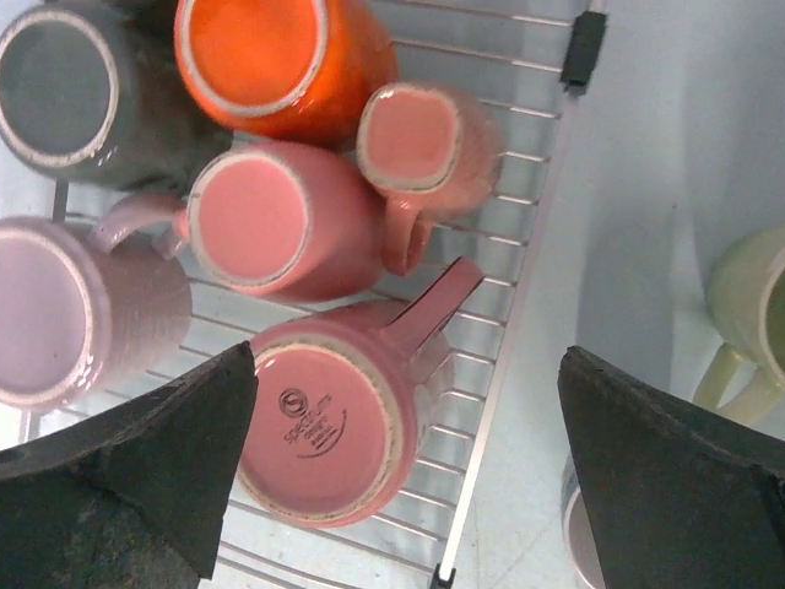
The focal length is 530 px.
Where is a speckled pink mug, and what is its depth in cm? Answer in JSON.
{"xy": [65, 291], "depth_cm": 26.2}
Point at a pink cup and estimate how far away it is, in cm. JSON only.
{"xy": [431, 144], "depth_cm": 21.5}
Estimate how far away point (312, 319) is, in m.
0.211
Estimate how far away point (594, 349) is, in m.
0.337
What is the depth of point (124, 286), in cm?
27.8
